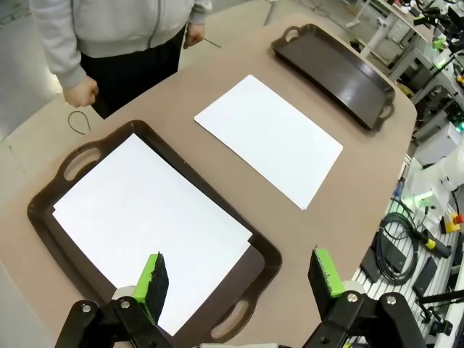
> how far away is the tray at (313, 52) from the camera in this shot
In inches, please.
29.0 inches.
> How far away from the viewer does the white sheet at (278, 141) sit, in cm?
56.5 centimetres.
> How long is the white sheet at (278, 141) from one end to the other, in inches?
11.7 inches.
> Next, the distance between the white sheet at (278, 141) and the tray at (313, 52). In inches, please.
15.4 inches.
